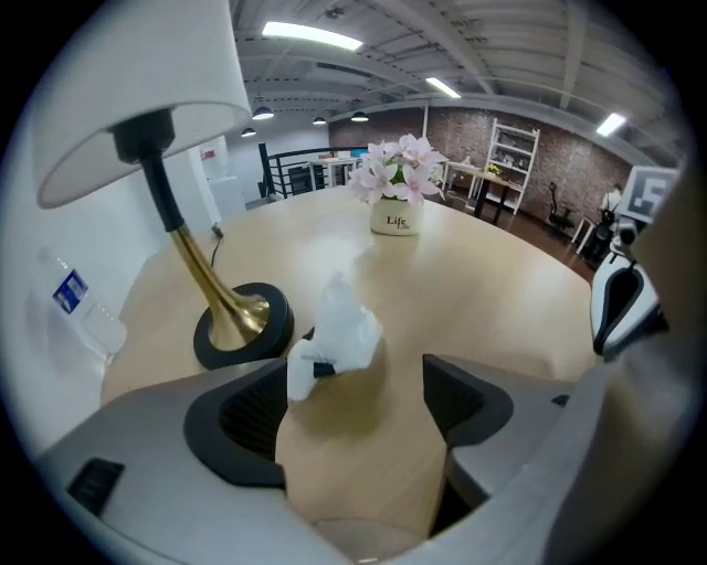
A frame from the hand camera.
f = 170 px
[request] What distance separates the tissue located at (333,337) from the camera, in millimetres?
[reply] 128
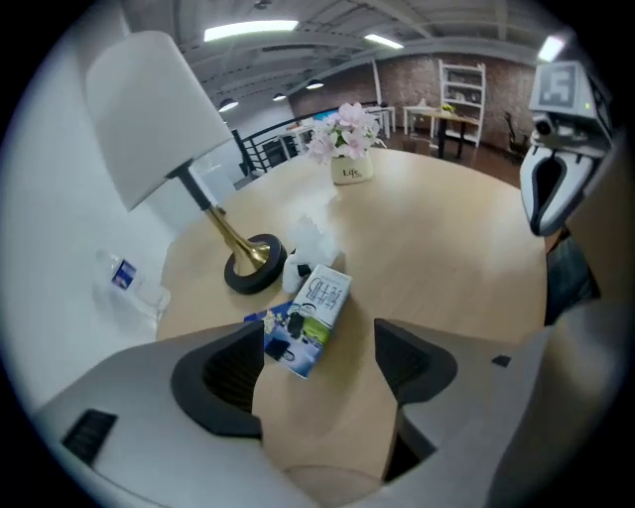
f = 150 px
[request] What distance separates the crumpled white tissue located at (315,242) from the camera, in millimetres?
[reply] 207
